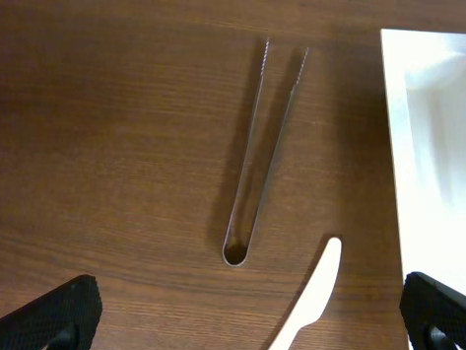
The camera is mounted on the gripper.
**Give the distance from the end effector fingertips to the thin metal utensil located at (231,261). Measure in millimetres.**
Something like 193 millimetres.

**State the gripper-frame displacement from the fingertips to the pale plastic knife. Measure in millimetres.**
Head 49 millimetres right, 147 millimetres down and 127 millimetres forward.

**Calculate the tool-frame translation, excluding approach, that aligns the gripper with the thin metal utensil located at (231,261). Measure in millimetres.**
To center the thin metal utensil located at (231,261) on the tool axis, the gripper moves 19 millimetres left and 119 millimetres down.

